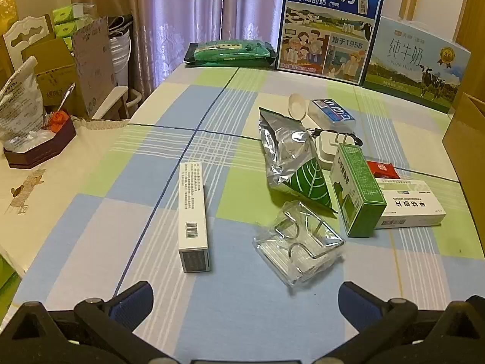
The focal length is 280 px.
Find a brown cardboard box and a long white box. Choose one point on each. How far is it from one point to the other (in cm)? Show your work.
Brown cardboard box: at (88, 70), depth ≈ 94.1 cm
Long white box: at (192, 214), depth ≈ 27.8 cm
Gap across the image ≈ 85.8 cm
Depth gap = 94.1 − 27.8 = 66.3 cm
Total distance = √(gap across the image² + depth gap²) = √(85.8² + 66.3²) = 108.4 cm
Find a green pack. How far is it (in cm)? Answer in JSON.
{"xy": [220, 53], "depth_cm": 60.4}
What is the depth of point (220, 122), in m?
0.464
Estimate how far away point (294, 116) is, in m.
0.491
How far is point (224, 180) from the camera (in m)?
0.372
